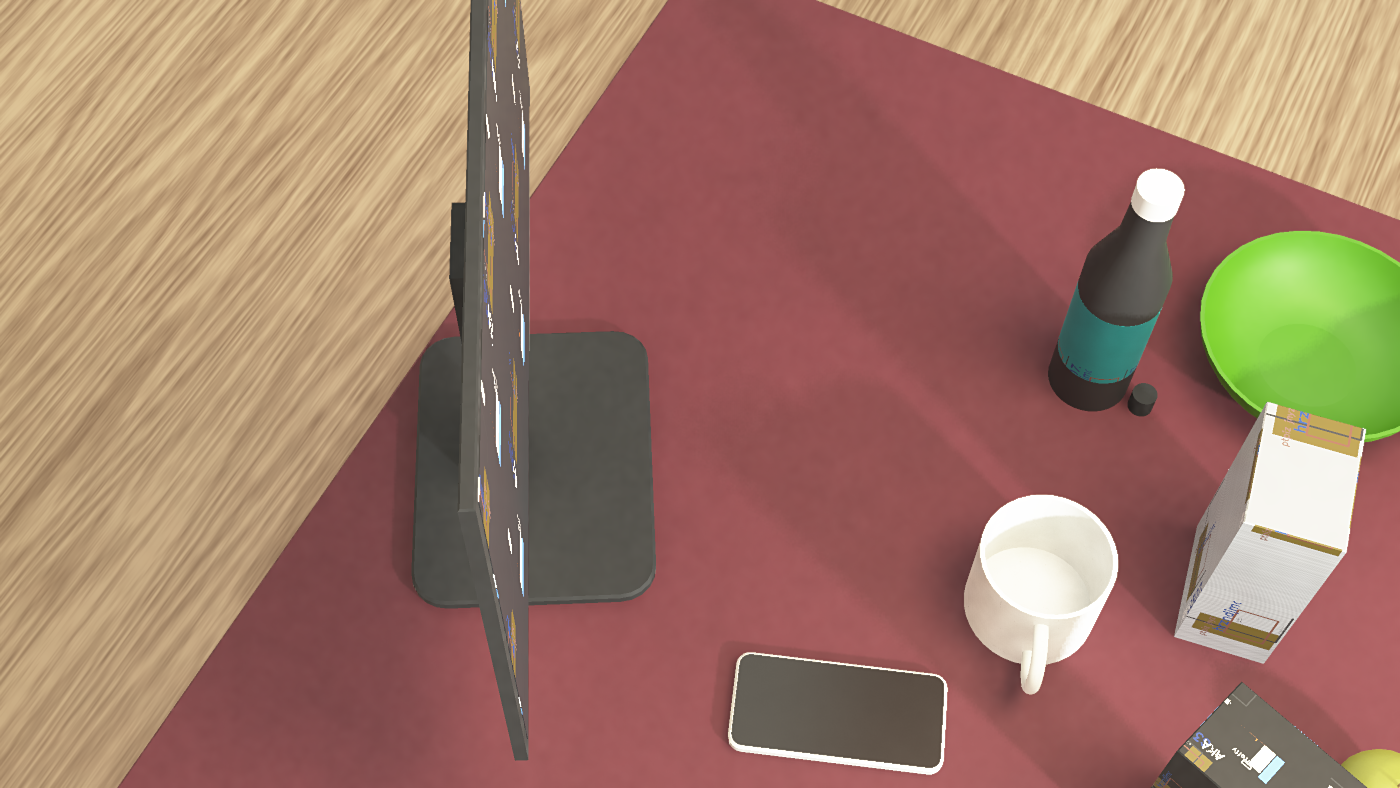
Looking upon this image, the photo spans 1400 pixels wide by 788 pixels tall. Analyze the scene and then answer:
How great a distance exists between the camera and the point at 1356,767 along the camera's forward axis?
1.11 meters

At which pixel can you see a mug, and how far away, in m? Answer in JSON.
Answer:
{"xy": [1039, 576], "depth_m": 1.232}

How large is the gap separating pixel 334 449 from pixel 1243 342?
45.46 inches

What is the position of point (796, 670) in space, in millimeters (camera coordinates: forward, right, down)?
(1189, 65, 187)

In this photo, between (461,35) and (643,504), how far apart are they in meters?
1.36

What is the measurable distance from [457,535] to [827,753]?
0.30 meters

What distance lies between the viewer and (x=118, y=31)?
2447mm

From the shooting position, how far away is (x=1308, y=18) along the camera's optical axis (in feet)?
8.16

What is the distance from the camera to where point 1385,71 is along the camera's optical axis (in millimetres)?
2437

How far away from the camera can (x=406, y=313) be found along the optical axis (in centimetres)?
221.1

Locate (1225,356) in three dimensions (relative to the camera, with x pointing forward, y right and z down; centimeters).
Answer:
(131.7, 39.3, -2.8)

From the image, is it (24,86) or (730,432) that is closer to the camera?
(730,432)

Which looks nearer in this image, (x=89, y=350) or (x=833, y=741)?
(x=833, y=741)

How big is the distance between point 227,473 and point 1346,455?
1.39m

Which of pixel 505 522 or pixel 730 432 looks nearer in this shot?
pixel 505 522

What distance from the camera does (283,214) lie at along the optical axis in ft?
7.51

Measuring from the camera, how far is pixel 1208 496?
1.27m

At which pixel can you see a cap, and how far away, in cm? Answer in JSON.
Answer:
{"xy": [1142, 399], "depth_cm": 129.1}

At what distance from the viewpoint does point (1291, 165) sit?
92.51 inches
